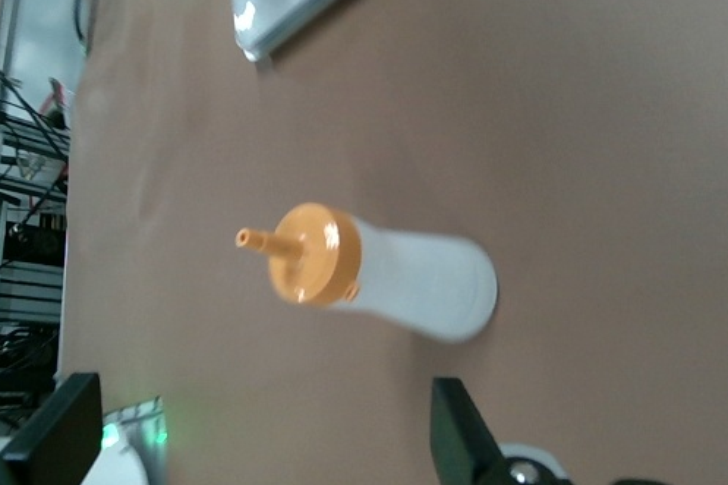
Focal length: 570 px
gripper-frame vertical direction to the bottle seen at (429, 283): down
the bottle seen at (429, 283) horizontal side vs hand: right
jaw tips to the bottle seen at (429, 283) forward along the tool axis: 17.7 centimeters
